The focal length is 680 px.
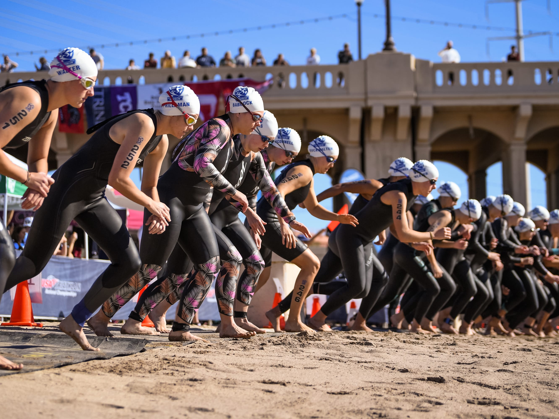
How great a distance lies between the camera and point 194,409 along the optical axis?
345 cm

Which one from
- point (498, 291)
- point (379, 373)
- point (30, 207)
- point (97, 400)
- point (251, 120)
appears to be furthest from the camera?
point (498, 291)

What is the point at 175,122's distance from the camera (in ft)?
17.6

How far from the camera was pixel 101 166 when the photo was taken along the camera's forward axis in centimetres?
498

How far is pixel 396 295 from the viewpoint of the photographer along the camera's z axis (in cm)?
1045

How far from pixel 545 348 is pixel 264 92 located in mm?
18190

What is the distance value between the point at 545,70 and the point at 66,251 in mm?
19814

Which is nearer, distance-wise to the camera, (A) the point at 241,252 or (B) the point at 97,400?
(B) the point at 97,400

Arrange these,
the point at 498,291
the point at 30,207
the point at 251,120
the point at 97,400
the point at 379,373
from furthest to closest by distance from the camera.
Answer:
the point at 498,291 > the point at 251,120 > the point at 379,373 > the point at 30,207 > the point at 97,400

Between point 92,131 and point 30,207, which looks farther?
point 92,131

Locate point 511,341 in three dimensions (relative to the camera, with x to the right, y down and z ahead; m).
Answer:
(3.20, 1.82, 9.39)

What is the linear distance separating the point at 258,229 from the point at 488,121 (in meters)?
22.0

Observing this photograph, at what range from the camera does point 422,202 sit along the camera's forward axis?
11.9 m

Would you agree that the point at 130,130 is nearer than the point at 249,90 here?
Yes

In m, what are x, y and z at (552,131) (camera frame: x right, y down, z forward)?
(11.60, -3.32, 28.87)

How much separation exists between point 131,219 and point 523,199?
1541 centimetres

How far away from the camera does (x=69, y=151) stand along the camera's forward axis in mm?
26303

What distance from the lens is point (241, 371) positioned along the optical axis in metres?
4.52

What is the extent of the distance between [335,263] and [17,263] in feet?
16.4

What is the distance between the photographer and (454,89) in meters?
25.4

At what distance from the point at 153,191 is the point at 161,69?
20.5 meters

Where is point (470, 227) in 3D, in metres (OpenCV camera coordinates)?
(2.88, 0.28, 10.25)

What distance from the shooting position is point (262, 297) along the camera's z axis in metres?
9.95
